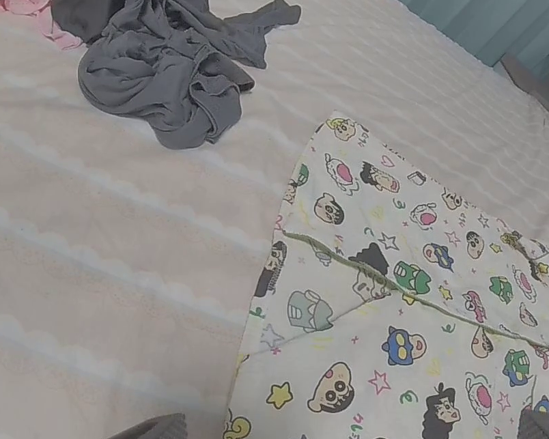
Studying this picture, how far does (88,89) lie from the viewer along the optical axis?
0.356 meters

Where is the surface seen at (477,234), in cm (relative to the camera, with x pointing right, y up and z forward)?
(31.5, -2.0, 49.1)

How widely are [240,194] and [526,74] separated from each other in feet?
5.720

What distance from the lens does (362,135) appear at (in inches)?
19.82

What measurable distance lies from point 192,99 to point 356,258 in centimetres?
24.8

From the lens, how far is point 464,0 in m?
1.245

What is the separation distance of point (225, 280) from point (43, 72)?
12.57 inches

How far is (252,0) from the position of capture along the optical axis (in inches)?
24.99

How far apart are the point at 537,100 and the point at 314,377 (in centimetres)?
159.4

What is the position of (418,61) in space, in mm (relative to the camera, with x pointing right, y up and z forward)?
(351, 413, 812)

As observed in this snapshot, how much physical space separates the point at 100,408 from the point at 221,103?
12.51 inches

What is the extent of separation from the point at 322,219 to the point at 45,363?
0.954ft

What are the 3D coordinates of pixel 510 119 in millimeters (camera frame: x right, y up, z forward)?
(699, 322, 897)

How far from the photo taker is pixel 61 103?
1.150 ft

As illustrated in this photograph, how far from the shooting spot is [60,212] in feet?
0.956

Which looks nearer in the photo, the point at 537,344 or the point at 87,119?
the point at 87,119

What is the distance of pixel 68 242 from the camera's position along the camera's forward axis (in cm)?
28.0

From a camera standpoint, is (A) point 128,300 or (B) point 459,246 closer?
(A) point 128,300

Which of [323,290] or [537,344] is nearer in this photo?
[323,290]

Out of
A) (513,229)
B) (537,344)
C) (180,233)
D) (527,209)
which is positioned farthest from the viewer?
(527,209)

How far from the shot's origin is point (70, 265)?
0.271 m

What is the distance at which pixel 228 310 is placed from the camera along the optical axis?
0.979ft

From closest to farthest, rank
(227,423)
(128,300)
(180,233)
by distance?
(227,423)
(128,300)
(180,233)
